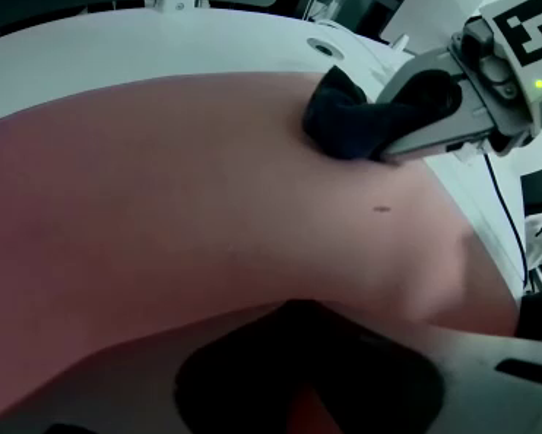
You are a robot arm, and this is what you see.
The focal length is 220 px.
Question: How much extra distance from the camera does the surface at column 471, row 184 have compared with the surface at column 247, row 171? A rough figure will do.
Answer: roughly 10 centimetres

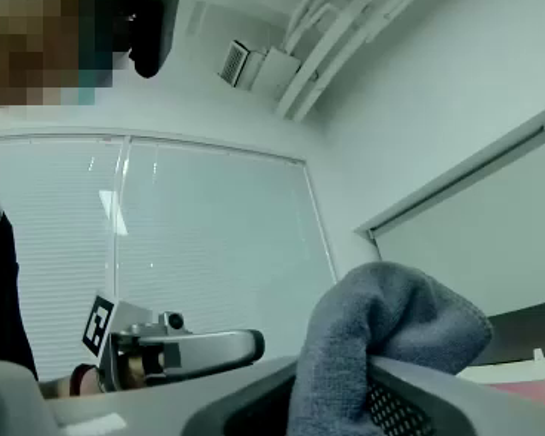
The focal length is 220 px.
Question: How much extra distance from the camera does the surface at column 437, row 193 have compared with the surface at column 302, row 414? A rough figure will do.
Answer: roughly 99 centimetres

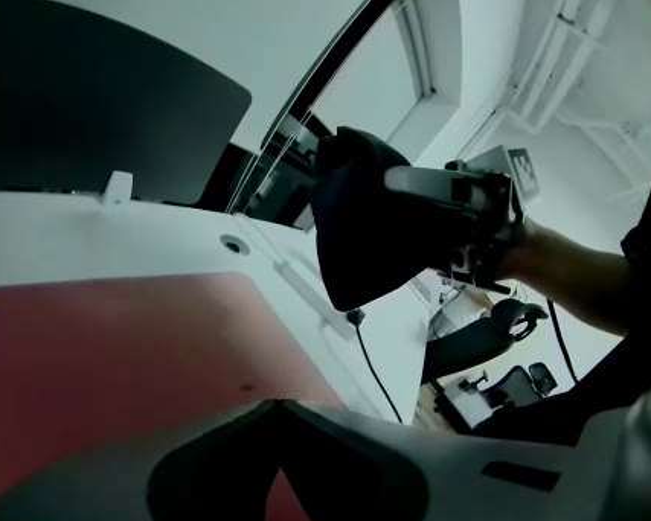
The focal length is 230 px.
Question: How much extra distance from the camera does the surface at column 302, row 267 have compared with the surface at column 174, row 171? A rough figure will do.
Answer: roughly 19 centimetres

